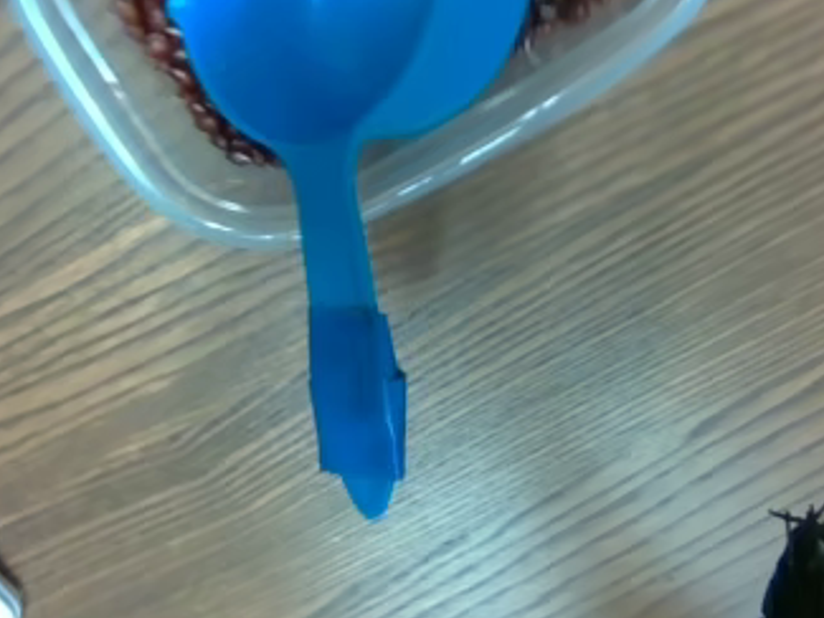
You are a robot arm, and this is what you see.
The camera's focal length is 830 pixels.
Query: What's the distance from my viewpoint to the bowl seen at (239, 191)? Give it in centimeters.
Result: Around 21.3 cm.
Query: Tell me if the tool tip is pointed at the bowl seen at (239, 191) with no more than 2 cm of miss. (yes/no)
Result: no
